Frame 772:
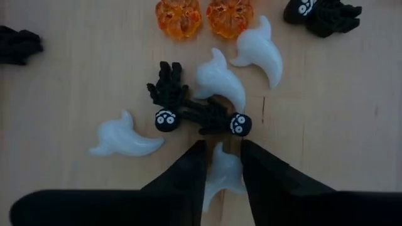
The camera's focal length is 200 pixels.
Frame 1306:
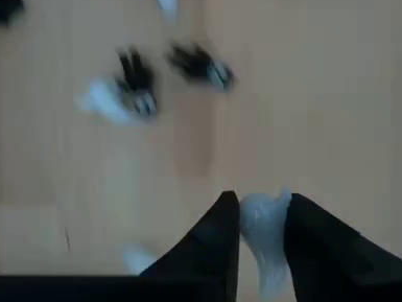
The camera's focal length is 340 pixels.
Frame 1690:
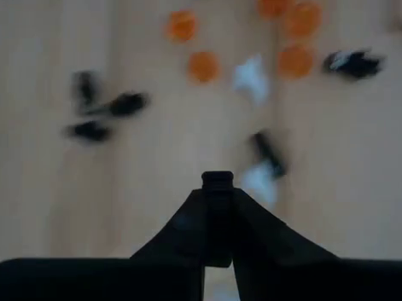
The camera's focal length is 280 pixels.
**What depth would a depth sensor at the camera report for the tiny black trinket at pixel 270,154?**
0.197 meters

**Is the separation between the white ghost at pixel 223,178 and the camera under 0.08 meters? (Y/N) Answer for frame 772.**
N

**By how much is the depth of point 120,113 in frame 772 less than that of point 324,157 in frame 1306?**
0.070 meters

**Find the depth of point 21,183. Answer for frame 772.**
0.109 meters

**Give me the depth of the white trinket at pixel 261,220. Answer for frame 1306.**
0.101 meters

